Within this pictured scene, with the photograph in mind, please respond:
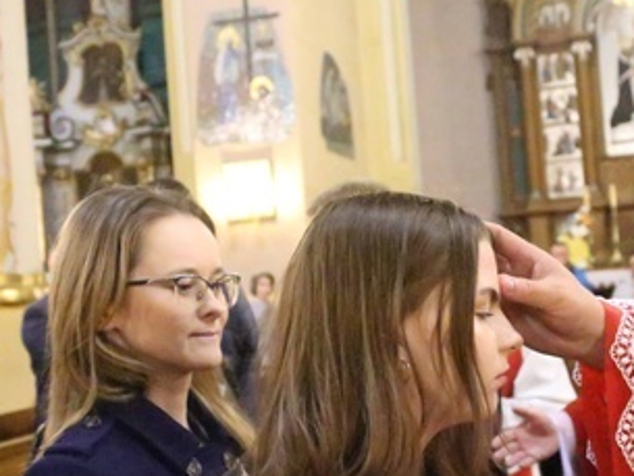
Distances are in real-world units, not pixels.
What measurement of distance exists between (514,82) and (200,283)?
41.9 feet

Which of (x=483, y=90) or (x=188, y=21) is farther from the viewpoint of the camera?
(x=483, y=90)

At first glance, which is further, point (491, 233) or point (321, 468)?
point (491, 233)

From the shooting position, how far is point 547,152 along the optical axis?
1407 cm

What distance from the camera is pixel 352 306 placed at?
123cm

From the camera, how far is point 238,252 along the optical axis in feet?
35.2

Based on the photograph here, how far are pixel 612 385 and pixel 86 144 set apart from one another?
1297cm

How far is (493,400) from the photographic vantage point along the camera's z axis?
1.32 metres

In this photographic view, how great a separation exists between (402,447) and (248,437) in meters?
0.78

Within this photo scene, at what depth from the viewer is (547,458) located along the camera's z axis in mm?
2127

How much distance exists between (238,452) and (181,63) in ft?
31.6

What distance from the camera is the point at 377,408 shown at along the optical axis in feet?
3.89

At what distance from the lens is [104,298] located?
1.87 meters

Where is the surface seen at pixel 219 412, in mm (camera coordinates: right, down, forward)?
(-162, 296, 1974)

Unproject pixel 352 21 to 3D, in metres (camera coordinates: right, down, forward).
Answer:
(0.40, -2.36, 12.77)

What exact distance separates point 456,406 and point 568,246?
10.9 m

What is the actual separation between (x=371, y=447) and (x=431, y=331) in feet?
0.48

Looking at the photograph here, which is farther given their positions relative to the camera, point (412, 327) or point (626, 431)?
point (626, 431)

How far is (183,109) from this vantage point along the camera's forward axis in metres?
11.3

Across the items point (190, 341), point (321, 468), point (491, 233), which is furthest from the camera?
point (190, 341)

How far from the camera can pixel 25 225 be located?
6.39 meters

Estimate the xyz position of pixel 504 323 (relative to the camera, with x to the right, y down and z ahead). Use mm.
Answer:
(231, 105, 1402)

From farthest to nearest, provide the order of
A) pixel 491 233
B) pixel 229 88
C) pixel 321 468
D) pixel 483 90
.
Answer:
pixel 483 90 → pixel 229 88 → pixel 491 233 → pixel 321 468
